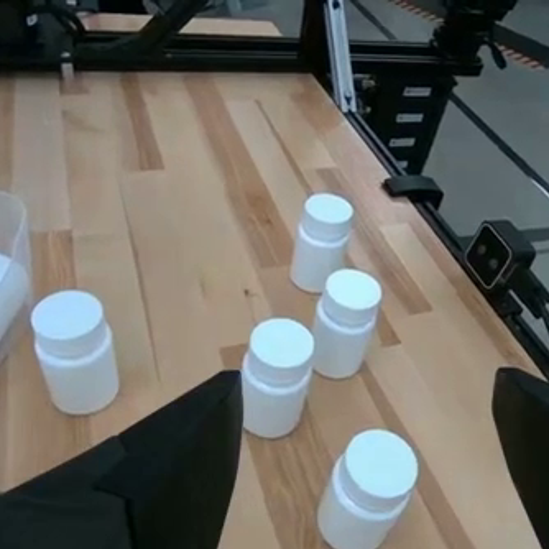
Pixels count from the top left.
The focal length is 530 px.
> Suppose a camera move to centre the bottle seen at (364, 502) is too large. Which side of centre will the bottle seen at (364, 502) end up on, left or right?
left
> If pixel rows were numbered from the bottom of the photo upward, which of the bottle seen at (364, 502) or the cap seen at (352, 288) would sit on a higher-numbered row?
the cap
